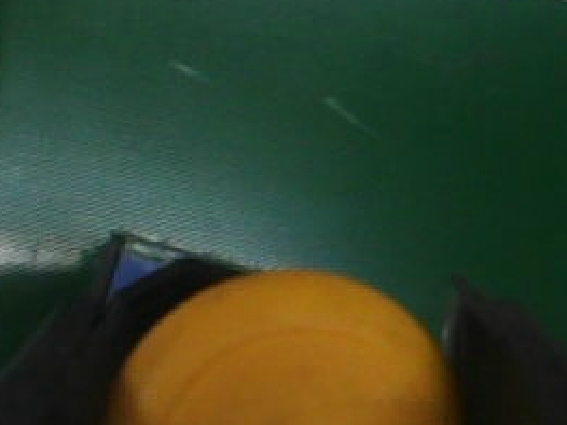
Operator: Please report the distance between the lens and point column 251, row 354. Report lengths in mm.
Robot: Approx. 109 mm.
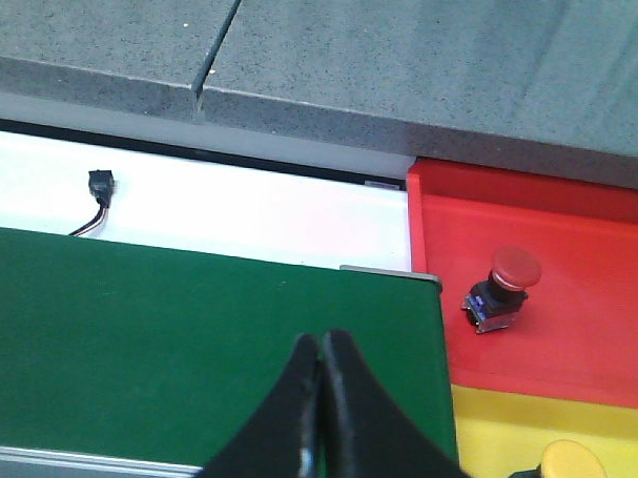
Operator: Please report the distance between the lens and point column 6, row 133. Report lengths in mm.
Robot: Approx. 544 mm.
